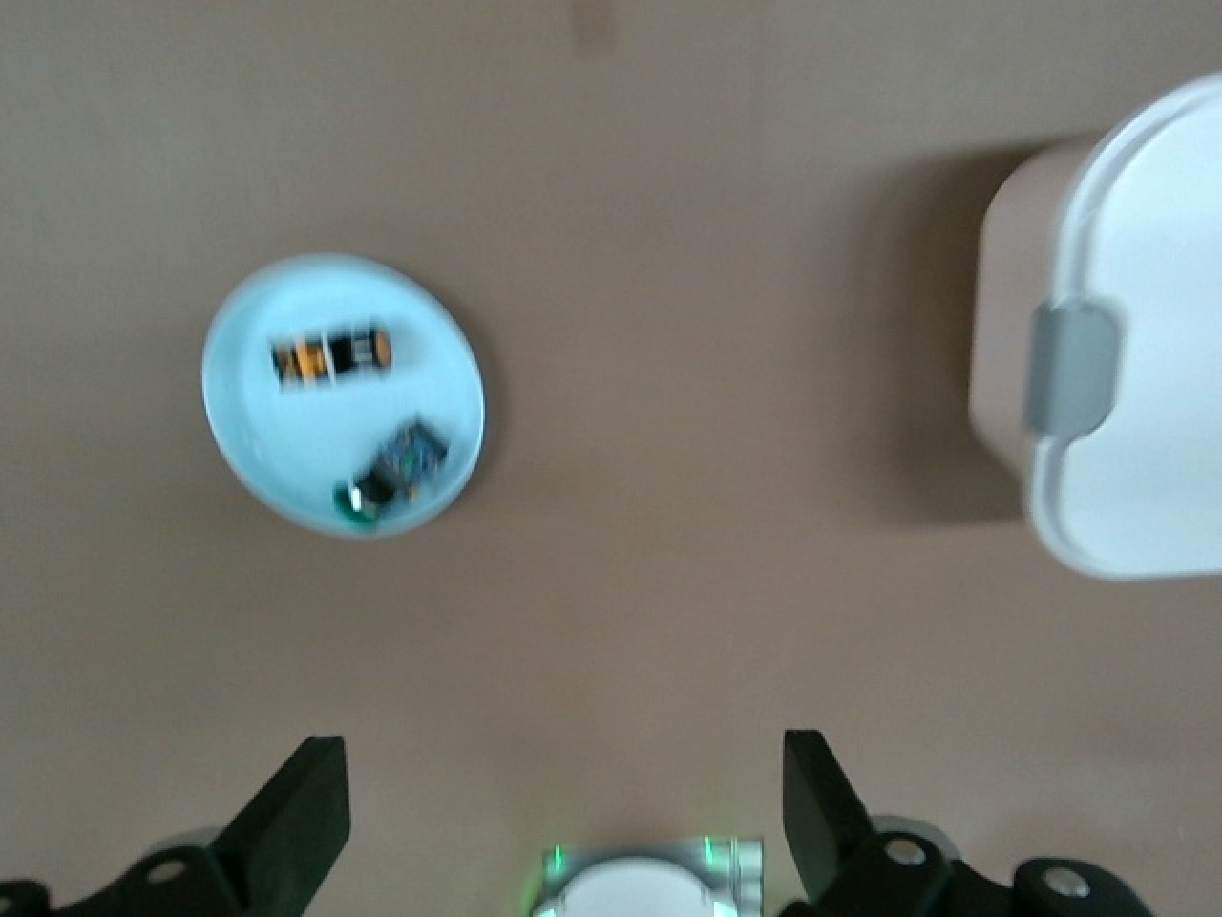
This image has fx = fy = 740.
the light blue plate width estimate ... 0.184 m
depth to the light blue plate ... 0.512 m
